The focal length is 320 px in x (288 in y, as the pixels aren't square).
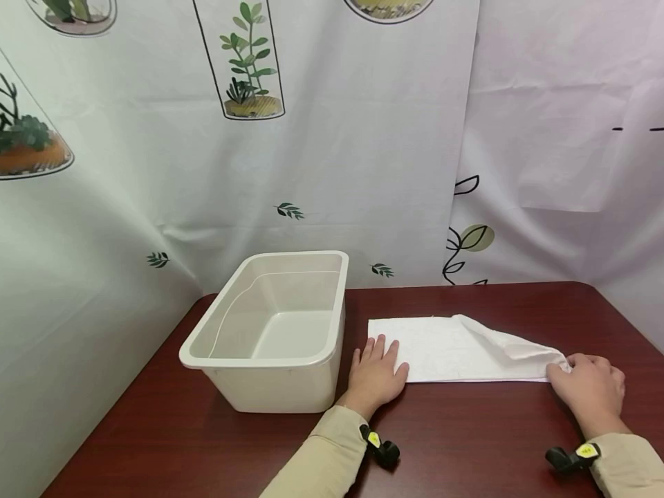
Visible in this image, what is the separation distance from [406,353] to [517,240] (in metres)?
0.384

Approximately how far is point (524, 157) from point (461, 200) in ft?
0.474

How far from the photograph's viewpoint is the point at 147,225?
66.3cm

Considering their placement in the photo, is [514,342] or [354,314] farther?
[354,314]

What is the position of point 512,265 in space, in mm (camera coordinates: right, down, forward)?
(435, 43, 735)

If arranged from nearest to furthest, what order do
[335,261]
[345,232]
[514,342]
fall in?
[514,342]
[335,261]
[345,232]

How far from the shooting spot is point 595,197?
561mm

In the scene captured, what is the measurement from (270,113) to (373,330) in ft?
1.697

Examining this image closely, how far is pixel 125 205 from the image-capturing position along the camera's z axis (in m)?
0.607

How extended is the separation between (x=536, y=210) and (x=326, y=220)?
45.0 centimetres

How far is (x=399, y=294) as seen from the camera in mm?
838

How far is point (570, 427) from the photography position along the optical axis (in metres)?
0.439

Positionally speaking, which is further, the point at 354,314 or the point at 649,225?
the point at 354,314

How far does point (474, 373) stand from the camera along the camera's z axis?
0.544 metres

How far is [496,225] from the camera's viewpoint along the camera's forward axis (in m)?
0.695

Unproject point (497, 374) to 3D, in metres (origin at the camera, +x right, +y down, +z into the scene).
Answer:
(0.290, 0.243, 0.537)

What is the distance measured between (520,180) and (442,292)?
34.6 centimetres

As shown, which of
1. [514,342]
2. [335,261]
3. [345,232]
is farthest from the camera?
[345,232]

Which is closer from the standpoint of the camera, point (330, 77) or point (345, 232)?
point (330, 77)

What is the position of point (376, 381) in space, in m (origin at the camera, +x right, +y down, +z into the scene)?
(0.074, 0.244, 0.522)

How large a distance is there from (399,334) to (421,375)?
107 mm

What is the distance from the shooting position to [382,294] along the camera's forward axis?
0.856m

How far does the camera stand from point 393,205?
689mm
